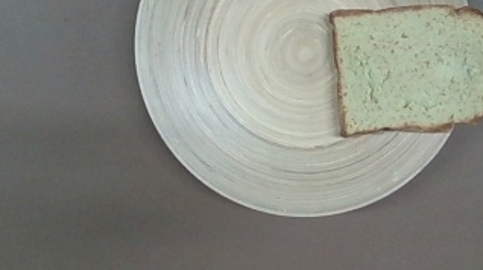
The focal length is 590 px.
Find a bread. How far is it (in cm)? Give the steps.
Location: (415, 65)
Edge pixels: (413, 6), (419, 130)
Size in the image = √((419 − 413)² + (130 − 6)²) = 124 px
Actual size ≈ 10.9 cm
Depth = focal length × actual size ÷ size in the image = 590 × 10.9 ÷ 124 = 51.9 cm
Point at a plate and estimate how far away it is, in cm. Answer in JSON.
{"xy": [233, 50], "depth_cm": 55.0}
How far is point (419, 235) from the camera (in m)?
0.577
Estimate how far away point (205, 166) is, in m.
0.548
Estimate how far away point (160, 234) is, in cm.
57.6
